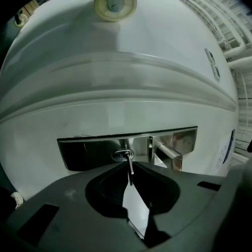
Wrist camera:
Query: What's the spatial distance between the door handle @ column 168, row 152 and the surface at column 82, row 78?
1) 33 cm
2) 12 cm
3) 20 cm
Result: 3
Query: What's the as-the-crow-flies distance from the lock @ column 123, row 155 to the surface at column 144, row 132?
1) 2 cm
2) 6 cm
3) 3 cm
4) 11 cm
Result: 2
Query: what depth is the door handle @ column 168, row 152 at
1) 11 cm
2) 19 cm
Result: 1
Query: The surface at column 182, row 64 vs the surface at column 95, row 136, which is nearer the lens?
1) the surface at column 182, row 64
2) the surface at column 95, row 136
Result: 2
Query: Is the gap between the camera and the lock @ column 123, row 155 smaller than 32 cm?
1) Yes
2) No
Result: 1
